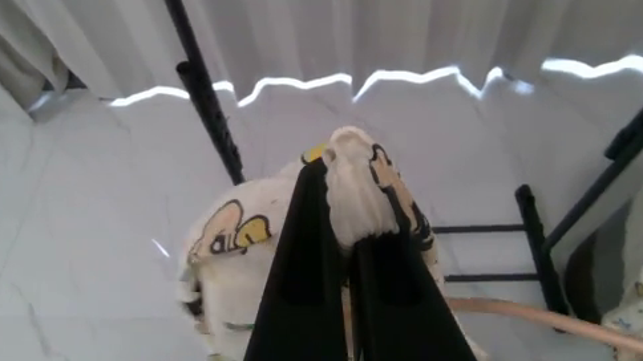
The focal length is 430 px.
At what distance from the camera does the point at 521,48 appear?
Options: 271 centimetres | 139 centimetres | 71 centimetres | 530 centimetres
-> 139 centimetres
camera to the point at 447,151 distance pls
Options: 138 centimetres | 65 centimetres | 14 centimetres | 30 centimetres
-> 138 centimetres
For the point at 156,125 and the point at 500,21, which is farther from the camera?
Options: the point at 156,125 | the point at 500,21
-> the point at 156,125
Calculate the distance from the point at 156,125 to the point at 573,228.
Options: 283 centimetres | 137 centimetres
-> 137 centimetres
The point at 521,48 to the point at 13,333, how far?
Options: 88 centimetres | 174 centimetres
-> 174 centimetres
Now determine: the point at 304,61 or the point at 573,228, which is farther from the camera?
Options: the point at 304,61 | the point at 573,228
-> the point at 304,61
